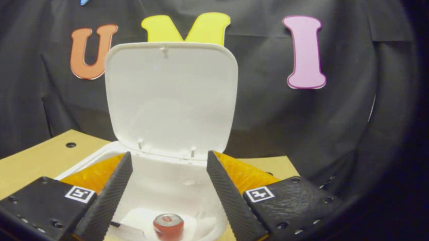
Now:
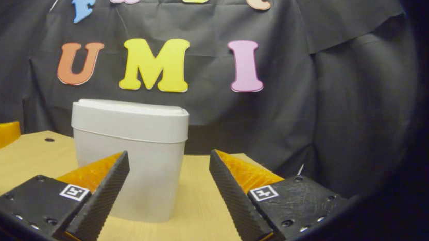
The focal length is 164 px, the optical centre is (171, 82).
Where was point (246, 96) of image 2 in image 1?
[305, 93]
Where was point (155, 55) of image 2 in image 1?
[183, 36]
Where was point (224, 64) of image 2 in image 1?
[279, 48]
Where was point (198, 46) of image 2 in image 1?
[242, 22]
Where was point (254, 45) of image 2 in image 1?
[316, 23]
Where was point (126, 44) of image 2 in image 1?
[144, 23]
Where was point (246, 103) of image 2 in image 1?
[303, 102]
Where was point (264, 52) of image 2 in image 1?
[328, 35]
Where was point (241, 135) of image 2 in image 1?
[290, 140]
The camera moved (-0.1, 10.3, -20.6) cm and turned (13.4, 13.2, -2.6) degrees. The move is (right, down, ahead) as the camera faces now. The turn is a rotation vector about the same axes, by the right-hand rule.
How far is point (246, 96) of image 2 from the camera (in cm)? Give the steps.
Same point in image 1: (305, 93)
Lens distortion: too large to triangulate
Estimated depth ≈ 72.3 cm
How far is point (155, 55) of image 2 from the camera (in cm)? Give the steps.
Same point in image 1: (183, 36)
Lens distortion: too large to triangulate
Estimated depth ≈ 81.3 cm
